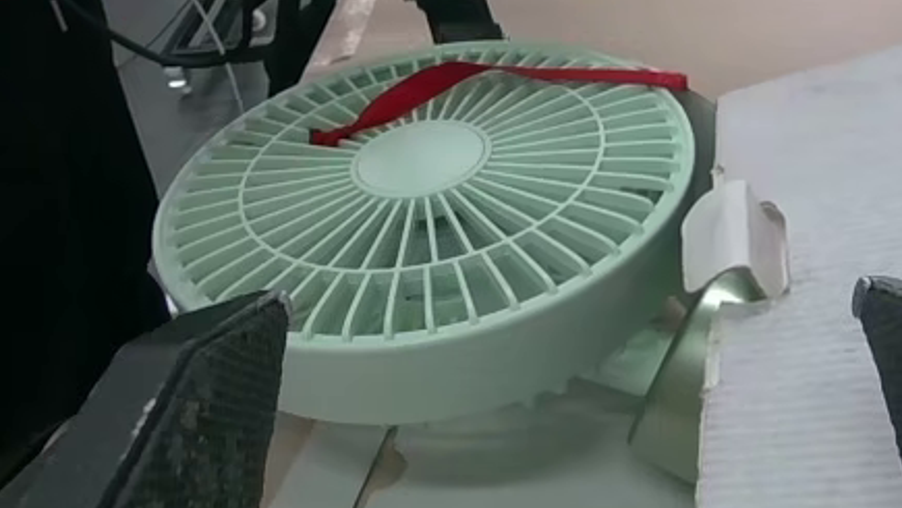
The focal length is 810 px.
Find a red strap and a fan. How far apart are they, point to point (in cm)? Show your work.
Red strap: at (417, 88), depth: about 25.3 cm
Fan: at (469, 251), depth: about 18.9 cm
Gap in the image plane: about 5.4 cm
Depth gap = 25.3 - 18.9 = 6.4 cm
Straight-line distance = sqrt(gap in the image plane^2 + depth gap^2) = sqrt(5.4^2 + 6.4^2) = 8.4 cm
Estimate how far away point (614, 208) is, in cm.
19.2
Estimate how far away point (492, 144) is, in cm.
22.4
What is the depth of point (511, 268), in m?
0.184
